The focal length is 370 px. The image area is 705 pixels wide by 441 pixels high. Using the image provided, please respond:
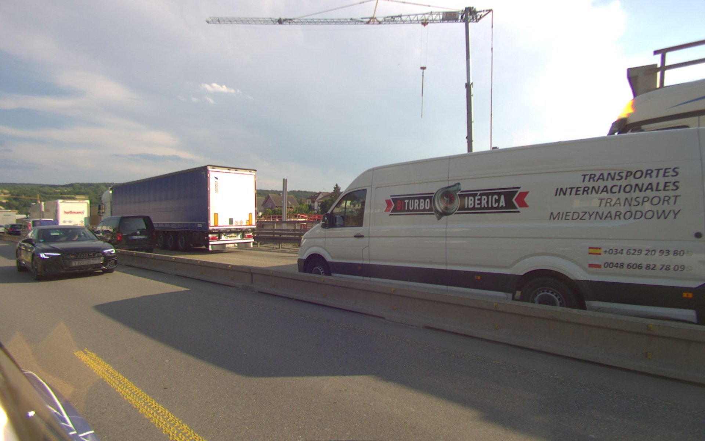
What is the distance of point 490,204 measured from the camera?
5.41 metres

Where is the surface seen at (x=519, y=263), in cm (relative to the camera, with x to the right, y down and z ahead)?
(239, 59, 507)

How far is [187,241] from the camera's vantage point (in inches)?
713

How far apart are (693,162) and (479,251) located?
2.56 metres

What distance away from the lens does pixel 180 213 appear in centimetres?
1826

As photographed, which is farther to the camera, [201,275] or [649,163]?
[201,275]

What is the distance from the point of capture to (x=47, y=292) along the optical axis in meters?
8.13

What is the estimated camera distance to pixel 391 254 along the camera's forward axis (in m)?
6.53

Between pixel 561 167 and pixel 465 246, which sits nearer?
pixel 561 167

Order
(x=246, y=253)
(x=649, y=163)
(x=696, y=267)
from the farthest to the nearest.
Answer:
(x=246, y=253) > (x=649, y=163) > (x=696, y=267)

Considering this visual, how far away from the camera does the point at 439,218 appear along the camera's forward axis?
234 inches

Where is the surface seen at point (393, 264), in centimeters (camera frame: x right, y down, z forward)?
(83, 77, 652)

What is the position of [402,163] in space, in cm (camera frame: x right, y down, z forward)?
(100, -98, 657)

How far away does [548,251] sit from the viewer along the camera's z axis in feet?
15.9

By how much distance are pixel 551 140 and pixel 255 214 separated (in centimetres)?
1485

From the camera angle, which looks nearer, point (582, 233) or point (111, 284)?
point (582, 233)

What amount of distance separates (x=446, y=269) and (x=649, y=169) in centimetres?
284

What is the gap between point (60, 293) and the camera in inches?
313

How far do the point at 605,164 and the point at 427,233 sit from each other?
8.45ft

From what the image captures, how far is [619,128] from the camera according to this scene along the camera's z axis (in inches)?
175

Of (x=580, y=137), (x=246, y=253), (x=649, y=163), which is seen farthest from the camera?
(x=246, y=253)

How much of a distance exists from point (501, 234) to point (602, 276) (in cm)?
129

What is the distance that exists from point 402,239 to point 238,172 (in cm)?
1280
